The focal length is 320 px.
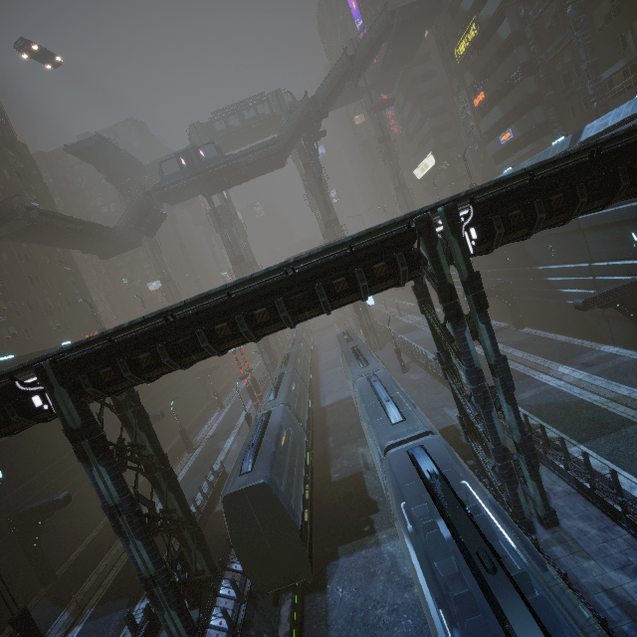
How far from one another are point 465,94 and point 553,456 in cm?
4841

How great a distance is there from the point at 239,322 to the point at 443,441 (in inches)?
581

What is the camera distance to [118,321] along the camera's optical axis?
7750 centimetres

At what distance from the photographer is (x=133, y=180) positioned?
193ft

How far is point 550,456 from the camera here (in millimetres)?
13656

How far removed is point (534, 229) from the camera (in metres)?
10.1

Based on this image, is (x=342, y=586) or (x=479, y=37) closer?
(x=342, y=586)

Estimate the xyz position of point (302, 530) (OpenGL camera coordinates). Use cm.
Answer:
(-70, -895, -1348)

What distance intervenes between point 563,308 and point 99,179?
9198cm

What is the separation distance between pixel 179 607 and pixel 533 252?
31042mm

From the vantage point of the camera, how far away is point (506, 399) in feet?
35.7

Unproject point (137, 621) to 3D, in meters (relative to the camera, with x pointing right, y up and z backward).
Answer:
(-8.10, -13.60, -14.29)

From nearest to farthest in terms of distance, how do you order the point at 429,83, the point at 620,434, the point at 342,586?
1. the point at 342,586
2. the point at 620,434
3. the point at 429,83

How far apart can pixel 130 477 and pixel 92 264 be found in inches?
2571

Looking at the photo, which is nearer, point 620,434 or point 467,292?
point 467,292

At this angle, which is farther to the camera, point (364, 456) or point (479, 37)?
point (479, 37)

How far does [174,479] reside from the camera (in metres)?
13.9

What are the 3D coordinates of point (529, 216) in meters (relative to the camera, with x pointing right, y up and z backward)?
(6.51, 3.15, -9.84)

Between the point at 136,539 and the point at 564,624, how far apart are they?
1269 centimetres

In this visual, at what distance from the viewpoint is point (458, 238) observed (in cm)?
1026

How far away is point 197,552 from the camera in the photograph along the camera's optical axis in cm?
1420

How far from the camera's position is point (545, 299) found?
26391 mm

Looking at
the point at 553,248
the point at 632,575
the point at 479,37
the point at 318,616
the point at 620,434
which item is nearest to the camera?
the point at 632,575
